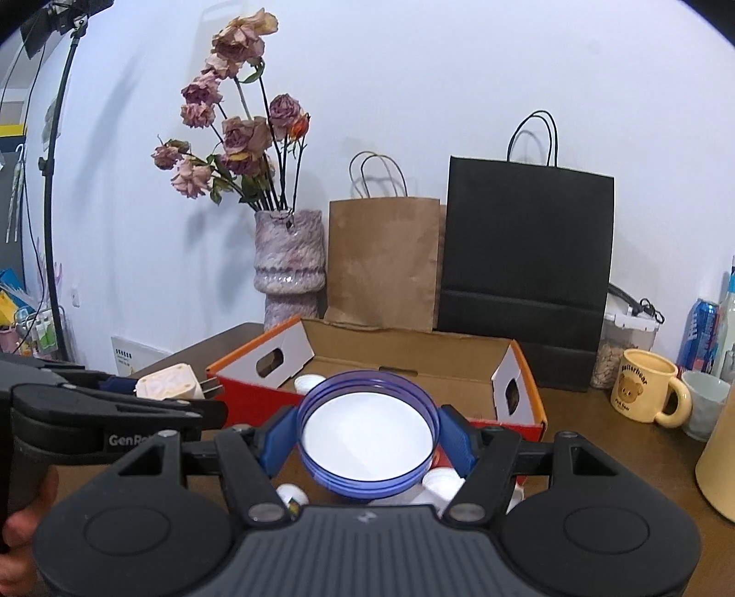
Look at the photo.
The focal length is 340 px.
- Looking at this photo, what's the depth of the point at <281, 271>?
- roughly 57.3cm
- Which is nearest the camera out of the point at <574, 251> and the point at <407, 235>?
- the point at <574, 251>
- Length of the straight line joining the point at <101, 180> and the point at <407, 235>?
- roughly 118.8cm
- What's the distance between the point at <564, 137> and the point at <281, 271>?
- roughly 56.2cm
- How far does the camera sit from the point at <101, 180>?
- roughly 88.6cm
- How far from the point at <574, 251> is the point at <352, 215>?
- roughly 37.9cm
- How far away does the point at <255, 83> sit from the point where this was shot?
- roughly 59.6cm
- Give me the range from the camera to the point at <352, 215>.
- roughly 58.6cm
